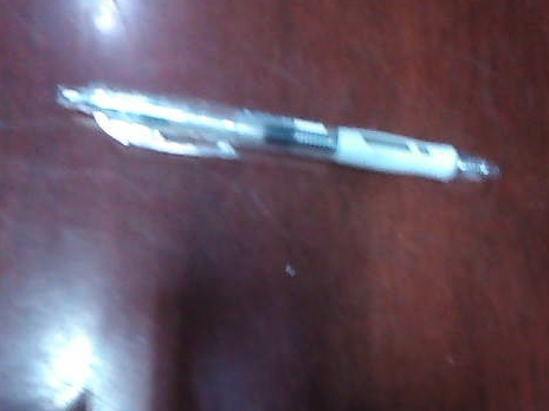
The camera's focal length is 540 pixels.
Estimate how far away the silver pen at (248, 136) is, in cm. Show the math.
True span: about 14.5 cm
Opposite edges: (67, 108), (495, 176)
Span in the image = sqrt((495 - 67)^2 + (176 - 108)^2) = 433 px
Depth = focal length * true span / span in the image = 540 * 14.5 / 433 = 18.1 cm
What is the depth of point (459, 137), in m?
0.19
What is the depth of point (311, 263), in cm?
17.5
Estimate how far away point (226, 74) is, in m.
0.18
